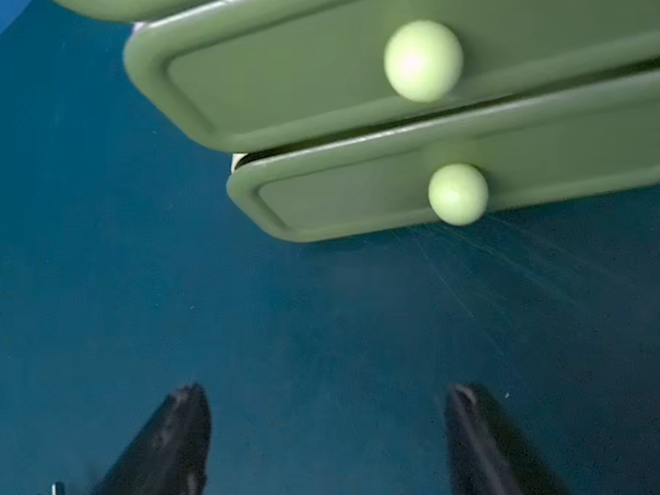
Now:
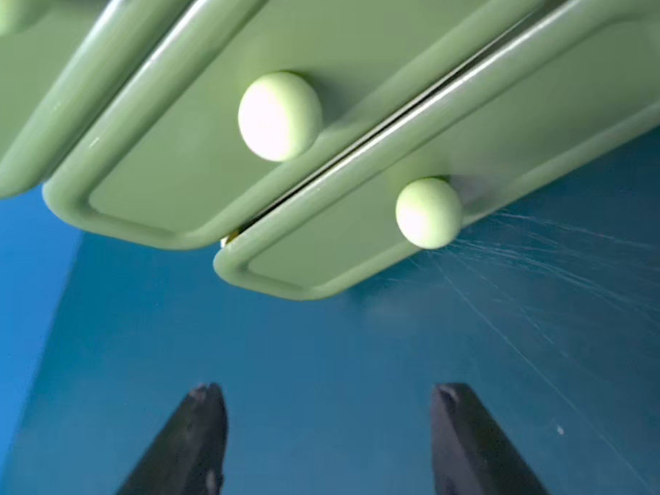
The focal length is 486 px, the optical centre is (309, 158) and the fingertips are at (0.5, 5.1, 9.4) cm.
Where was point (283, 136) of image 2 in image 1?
[426, 80]
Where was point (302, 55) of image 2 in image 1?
[462, 19]
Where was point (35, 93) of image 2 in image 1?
out of view
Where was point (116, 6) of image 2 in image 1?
out of view
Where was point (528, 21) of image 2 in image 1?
[628, 69]
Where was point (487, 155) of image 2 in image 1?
[521, 163]
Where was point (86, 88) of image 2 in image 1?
out of view
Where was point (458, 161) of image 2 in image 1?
[502, 160]
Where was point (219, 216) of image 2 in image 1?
[269, 129]
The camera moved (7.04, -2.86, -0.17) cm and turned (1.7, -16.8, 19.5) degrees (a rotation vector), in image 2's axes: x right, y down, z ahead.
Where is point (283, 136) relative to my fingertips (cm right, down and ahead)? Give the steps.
In image 1: (426, 80)
Lens distortion: small
Corrected for the turn = (426, 80) rotated by (-1.7, 16.8, -19.5) degrees = (553, 22)
Disparity in x = 553 - 283 = 270 px
Pixels from centre = 553 - 309 = 244 px
Depth = (focal length * move right - pixels from centre * move ahead) / disparity = (486 * 7.04 - 244 * (-0.17)) / 270 = (3421.44 - (-41.48)) / 270 = 3462.92 / 270 = 12.8 cm
Right of the camera = (x - centre x) * depth / focal length = (283 - 309) * 12.8 / 486 = -0.7 cm
Down from the camera = (y - centre y) * depth / focal length = (136 - 158) * 12.8 / 486 = -0.6 cm
From the fingertips = (right, down, depth) - fingertips = (-0.7, -0.6, 12.8) - (0.5, 5.1, 9.4) = (-1.2, -5.7, 3.4) cm
Between the fingers? no
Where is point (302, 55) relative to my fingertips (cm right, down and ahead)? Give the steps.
In image 1: (462, 19)
Lens distortion: small
Corrected for the turn = (462, 19) rotated by (-1.7, 16.8, -19.5) degrees = (570, -57)
Disparity in x = 570 - 302 = 268 px
Pixels from centre = 570 - 309 = 261 px
Depth = (focal length * move right - pixels from centre * move ahead) / disparity = (486 * 7.04 - 261 * (-0.17)) / 268 = (3421.44 - (-44.37)) / 268 = 3465.81 / 268 = 12.9 cm
Right of the camera = (x - centre x) * depth / focal length = (302 - 309) * 12.9 / 486 = -0.2 cm
Down from the camera = (y - centre y) * depth / focal length = (55 - 158) * 12.9 / 486 = -2.7 cm
From the fingertips = (right, down, depth) - fingertips = (-0.2, -2.7, 12.9) - (0.5, 5.1, 9.4) = (-0.7, -7.8, 3.5) cm
Between the fingers? no
